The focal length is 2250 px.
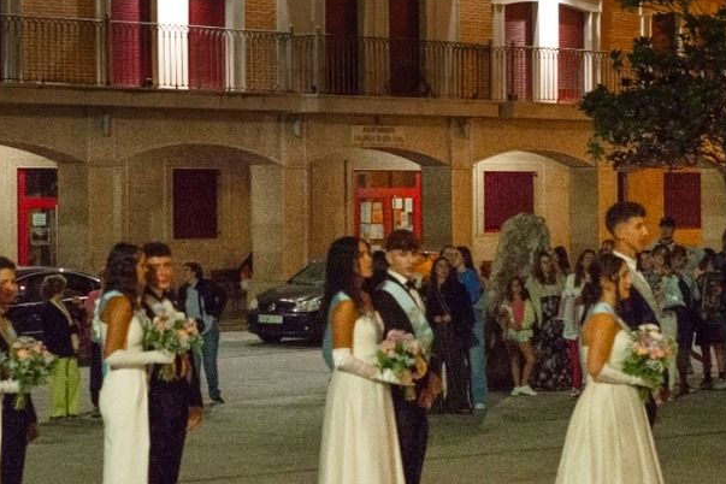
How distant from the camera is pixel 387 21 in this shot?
4166 cm

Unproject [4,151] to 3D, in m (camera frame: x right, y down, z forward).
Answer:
(-6.05, -1.53, 37.82)

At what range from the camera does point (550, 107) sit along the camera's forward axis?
4304 centimetres

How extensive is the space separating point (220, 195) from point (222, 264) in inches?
49.8

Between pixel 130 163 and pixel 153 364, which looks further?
pixel 130 163

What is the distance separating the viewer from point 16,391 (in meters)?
11.6

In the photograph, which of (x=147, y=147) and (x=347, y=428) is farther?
(x=147, y=147)

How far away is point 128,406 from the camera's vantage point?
11.7 m

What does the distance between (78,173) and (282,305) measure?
4907 mm

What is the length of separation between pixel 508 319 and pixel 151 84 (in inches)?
604

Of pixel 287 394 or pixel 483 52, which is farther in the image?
pixel 483 52

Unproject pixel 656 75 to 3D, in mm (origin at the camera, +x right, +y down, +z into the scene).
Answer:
(4681, -2658, 35799)

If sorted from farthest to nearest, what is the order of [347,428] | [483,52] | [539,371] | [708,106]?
[483,52] > [708,106] > [539,371] > [347,428]

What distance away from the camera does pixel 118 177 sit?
37074 mm

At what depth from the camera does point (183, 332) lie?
38.8 feet

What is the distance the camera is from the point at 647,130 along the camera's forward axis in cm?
3551

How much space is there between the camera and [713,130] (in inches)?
1380

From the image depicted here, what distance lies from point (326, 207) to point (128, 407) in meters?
30.3

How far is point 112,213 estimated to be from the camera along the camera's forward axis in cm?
3690

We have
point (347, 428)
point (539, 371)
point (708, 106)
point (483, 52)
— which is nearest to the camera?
point (347, 428)

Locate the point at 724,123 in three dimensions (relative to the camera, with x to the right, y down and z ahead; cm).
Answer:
(560, -184, 3486)

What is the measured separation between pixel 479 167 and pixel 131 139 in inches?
352

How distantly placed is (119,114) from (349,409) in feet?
85.9
